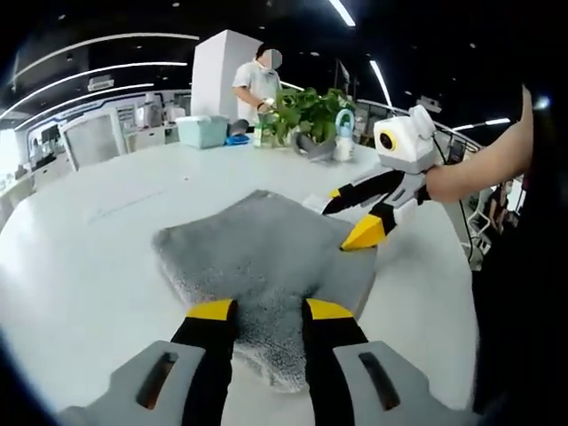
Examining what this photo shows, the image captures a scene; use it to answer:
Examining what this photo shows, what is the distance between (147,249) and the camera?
0.595 feet

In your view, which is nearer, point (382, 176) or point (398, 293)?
point (398, 293)

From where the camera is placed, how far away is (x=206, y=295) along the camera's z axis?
0.112 meters

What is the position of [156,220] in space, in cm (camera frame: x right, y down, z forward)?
(-17.3, 0.7, 23.4)

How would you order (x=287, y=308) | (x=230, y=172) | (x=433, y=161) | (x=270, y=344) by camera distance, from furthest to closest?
(x=230, y=172) → (x=433, y=161) → (x=287, y=308) → (x=270, y=344)

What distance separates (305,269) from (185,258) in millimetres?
93

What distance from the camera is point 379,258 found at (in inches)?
8.10

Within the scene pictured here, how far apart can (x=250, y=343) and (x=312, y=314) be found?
0.039 meters

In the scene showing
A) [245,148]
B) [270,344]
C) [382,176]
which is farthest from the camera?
[245,148]

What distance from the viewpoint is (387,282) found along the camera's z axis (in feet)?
0.561

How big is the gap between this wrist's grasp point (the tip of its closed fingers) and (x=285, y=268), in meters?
0.021

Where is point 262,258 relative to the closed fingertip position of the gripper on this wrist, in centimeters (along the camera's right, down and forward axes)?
(-0.8, -1.6, 2.2)

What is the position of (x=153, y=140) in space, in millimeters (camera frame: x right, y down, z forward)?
(-1586, -977, 1930)

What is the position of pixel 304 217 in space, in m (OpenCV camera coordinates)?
(0.032, 0.002, 0.206)

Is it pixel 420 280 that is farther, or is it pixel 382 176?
pixel 382 176

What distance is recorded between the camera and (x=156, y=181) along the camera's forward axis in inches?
14.15

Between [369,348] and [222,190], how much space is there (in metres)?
0.330

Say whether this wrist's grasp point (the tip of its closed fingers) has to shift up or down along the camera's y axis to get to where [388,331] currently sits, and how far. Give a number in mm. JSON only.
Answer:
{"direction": "down", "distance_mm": 51}

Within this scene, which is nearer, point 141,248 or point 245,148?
point 141,248

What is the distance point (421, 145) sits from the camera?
0.160 metres

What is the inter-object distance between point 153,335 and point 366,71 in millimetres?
5056

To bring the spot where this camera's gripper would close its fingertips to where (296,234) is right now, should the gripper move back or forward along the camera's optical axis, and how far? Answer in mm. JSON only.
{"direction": "forward", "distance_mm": 53}

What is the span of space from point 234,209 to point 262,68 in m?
1.568

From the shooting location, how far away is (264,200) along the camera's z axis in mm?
230

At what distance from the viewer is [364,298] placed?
0.153 m

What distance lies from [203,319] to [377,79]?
17.225 feet

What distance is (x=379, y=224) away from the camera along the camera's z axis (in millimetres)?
172
